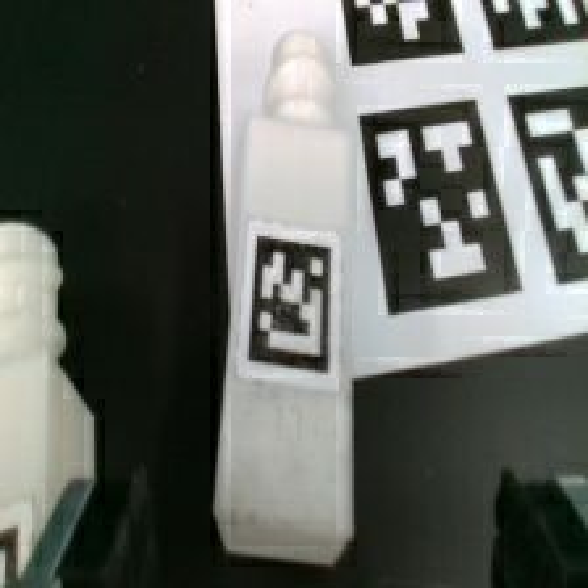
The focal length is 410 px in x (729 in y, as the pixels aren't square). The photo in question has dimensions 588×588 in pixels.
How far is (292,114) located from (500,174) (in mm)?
84

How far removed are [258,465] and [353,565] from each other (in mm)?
41

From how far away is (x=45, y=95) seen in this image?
15.6 cm

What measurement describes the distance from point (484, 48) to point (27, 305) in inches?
6.81

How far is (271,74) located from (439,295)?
0.231ft

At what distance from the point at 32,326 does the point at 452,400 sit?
121mm

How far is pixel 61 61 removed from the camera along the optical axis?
0.526 feet

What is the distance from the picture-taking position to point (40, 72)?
0.520ft

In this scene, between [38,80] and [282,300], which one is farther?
[38,80]

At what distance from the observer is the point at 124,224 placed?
14.3 cm

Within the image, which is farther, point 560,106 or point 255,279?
point 560,106

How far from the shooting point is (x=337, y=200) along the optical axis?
0.114 metres

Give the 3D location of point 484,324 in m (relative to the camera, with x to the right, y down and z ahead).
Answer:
(0.063, 0.007, 0.140)

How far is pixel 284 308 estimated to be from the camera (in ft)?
0.343

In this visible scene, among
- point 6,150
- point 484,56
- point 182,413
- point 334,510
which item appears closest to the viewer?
point 334,510

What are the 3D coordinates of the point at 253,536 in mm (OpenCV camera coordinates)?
(-10, 32, 96)

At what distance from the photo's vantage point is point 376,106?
0.163 meters

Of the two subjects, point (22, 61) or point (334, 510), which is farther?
point (22, 61)

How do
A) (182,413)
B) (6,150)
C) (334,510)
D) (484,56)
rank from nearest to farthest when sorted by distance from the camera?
(334,510) < (182,413) < (6,150) < (484,56)

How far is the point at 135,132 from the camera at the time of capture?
0.503ft

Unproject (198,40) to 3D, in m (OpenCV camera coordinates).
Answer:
(-0.040, -0.056, 0.167)

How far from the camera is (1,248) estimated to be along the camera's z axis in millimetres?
109

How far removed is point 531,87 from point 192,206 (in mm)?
138
